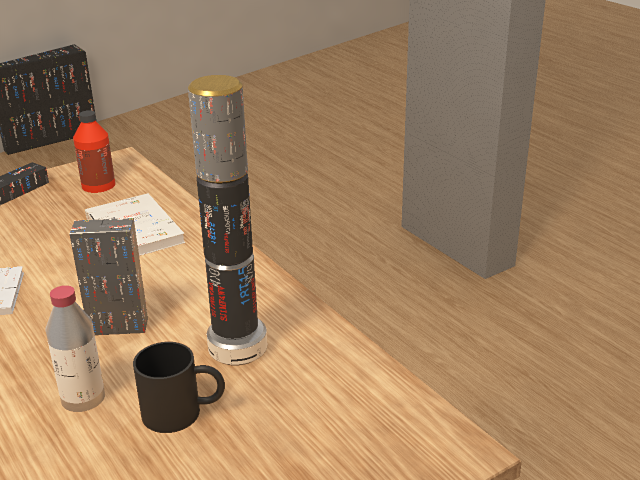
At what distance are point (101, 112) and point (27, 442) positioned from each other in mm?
3224

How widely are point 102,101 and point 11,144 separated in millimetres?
507

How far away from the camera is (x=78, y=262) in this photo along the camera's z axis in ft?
3.999

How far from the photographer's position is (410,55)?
9.345 feet

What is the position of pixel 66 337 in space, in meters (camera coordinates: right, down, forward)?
(-0.316, 0.121, 1.078)

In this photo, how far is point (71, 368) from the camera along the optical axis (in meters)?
1.101

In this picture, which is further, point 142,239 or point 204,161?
point 142,239

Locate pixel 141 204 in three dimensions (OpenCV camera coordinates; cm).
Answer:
(-33.0, -6.6, 160.0)

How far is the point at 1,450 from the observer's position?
107.9cm

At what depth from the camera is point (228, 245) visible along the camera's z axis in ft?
3.701

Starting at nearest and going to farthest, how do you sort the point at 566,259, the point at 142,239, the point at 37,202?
the point at 142,239 < the point at 37,202 < the point at 566,259

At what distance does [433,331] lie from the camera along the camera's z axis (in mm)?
2632

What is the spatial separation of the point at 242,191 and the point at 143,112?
3.252 metres

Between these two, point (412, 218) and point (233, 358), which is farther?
point (412, 218)

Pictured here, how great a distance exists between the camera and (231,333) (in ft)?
3.936

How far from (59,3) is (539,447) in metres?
2.791

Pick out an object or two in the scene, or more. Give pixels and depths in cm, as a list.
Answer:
- can (225, 221): 111.0 cm

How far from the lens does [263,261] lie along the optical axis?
1.457m
